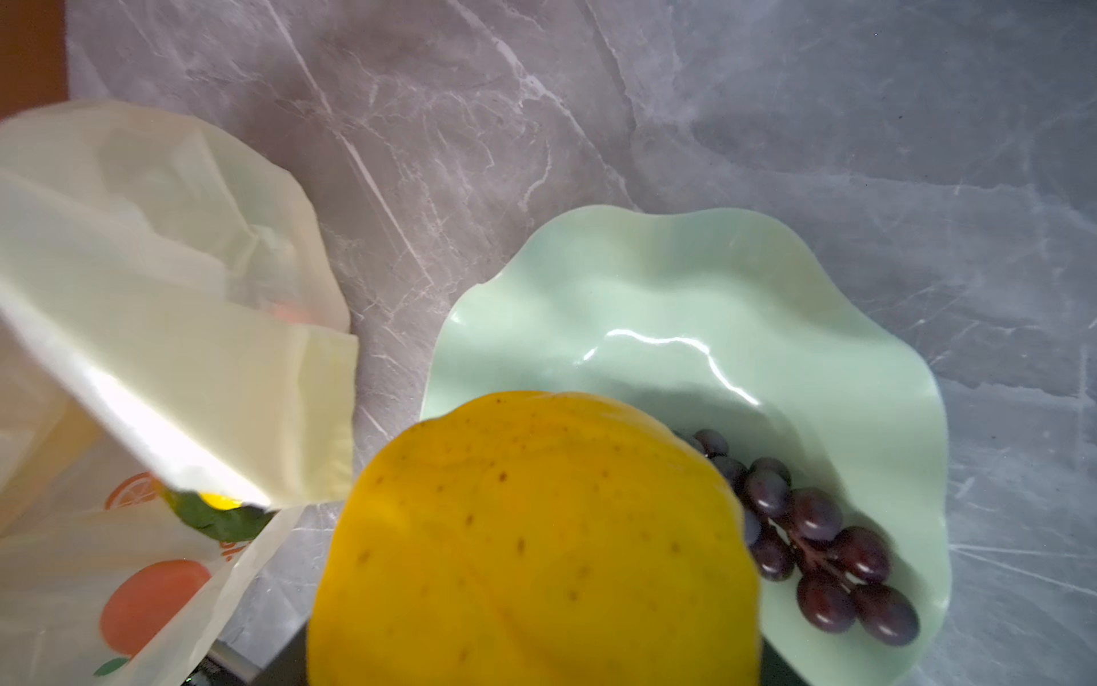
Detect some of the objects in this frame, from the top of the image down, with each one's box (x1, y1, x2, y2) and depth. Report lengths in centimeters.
- light green plate: [422, 206, 951, 686], 18.7 cm
- purple grape bunch: [688, 429, 920, 647], 15.1 cm

